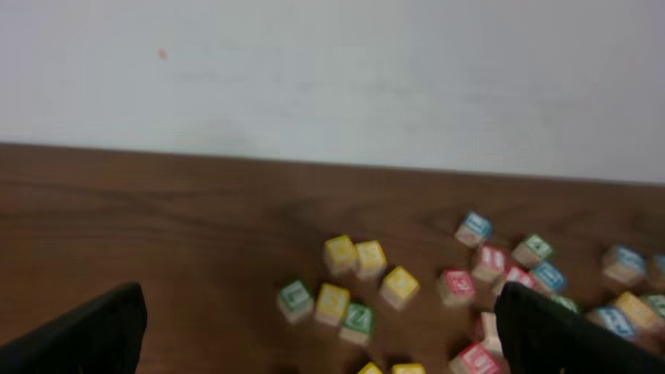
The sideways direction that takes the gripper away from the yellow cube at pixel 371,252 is left.
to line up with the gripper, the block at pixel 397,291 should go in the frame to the left.
